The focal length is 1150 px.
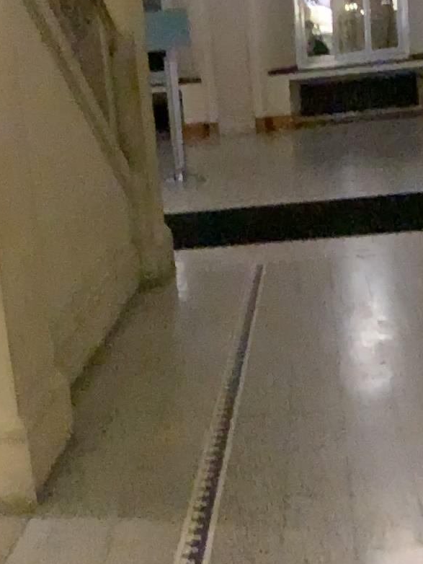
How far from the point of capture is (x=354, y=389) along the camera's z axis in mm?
4472

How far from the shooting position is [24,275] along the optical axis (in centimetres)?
394

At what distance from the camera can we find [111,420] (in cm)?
435

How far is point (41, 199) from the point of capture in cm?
461

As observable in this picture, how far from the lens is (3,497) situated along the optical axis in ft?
12.0

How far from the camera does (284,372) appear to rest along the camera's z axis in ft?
15.5

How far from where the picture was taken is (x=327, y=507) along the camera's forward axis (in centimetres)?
340
